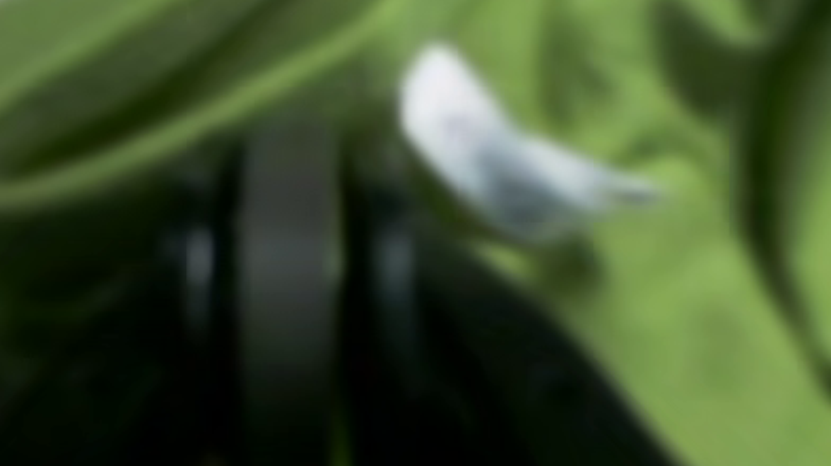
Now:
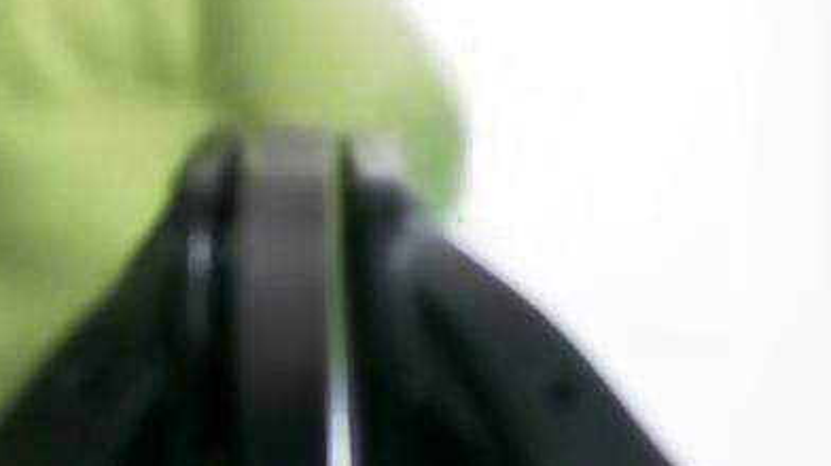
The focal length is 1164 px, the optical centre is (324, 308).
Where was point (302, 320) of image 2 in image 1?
moved
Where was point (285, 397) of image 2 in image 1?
moved
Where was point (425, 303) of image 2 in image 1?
on the gripper
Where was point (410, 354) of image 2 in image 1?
on the gripper
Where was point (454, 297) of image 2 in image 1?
on the gripper
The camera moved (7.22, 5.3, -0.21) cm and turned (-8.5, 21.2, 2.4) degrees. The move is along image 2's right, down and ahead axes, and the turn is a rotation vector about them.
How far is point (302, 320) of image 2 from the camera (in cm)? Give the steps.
In image 1: it moved, so can't triangulate
Depth: about 9.5 cm
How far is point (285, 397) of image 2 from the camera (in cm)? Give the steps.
In image 1: it moved, so can't triangulate
Depth: about 9.4 cm
